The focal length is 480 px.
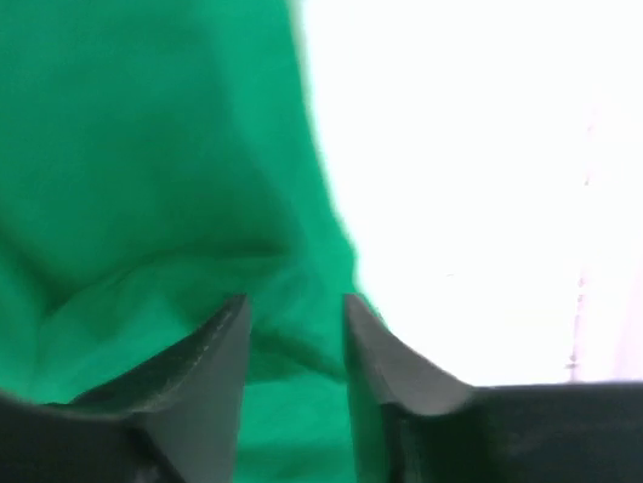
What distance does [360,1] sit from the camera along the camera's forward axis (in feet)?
0.519

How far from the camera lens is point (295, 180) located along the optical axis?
0.539 ft

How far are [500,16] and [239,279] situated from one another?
14.6 cm

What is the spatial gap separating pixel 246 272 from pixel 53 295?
0.060m

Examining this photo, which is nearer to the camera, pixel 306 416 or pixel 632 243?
pixel 306 416

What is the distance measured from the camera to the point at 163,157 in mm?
141

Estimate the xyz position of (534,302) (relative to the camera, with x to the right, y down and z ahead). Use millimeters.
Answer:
(132, 38, 297)

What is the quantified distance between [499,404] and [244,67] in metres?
0.129

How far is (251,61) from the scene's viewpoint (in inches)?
5.56

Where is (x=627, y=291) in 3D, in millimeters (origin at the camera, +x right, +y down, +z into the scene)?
(210, 34, 326)

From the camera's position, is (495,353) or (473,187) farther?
(495,353)

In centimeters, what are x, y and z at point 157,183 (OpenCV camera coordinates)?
(-5.0, -1.7, 14.3)

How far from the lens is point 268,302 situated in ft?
0.562

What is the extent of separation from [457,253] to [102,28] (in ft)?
0.600

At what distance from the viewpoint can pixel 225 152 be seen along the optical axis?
0.148 metres

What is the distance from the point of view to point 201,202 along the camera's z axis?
0.501 ft

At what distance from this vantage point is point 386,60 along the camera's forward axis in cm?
17.3

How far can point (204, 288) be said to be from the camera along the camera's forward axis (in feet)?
0.521

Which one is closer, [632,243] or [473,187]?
[473,187]

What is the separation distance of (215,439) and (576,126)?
0.772 ft

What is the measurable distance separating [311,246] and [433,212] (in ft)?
0.233

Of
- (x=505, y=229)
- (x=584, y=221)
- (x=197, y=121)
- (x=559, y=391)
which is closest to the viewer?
(x=559, y=391)

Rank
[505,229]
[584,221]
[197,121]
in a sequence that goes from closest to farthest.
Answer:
1. [197,121]
2. [505,229]
3. [584,221]
